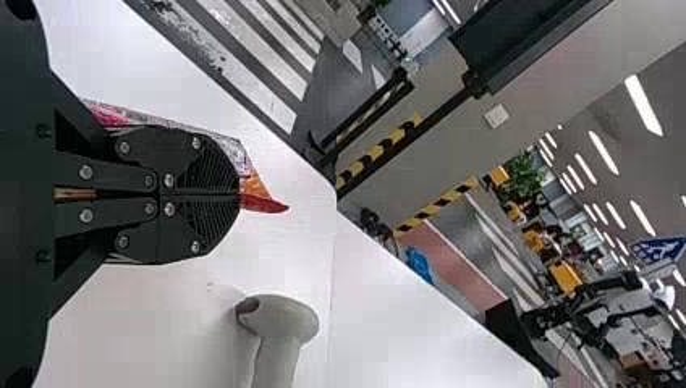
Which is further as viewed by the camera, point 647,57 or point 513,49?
point 647,57

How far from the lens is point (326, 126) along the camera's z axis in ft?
10.748

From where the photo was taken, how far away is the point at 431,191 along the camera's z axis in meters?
2.655

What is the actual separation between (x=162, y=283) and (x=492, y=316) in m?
3.543

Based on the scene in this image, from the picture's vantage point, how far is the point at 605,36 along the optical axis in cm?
204.5

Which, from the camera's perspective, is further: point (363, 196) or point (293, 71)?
point (293, 71)

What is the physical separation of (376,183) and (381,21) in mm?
12081

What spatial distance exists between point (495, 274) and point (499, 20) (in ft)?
14.261

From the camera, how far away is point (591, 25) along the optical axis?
2029 mm

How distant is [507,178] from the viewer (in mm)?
8917

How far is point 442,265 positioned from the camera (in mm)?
3370

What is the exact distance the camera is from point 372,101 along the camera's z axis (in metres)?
2.709

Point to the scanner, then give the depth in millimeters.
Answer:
(279,319), 337 millimeters

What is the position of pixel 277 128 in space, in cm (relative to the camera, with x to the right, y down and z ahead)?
(-50.3, -45.4, 249.1)

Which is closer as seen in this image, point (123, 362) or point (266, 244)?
point (123, 362)

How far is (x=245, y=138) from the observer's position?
0.592m

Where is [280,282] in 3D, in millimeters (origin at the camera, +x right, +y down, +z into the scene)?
(-87, 116, 453)

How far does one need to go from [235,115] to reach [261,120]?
1833 mm
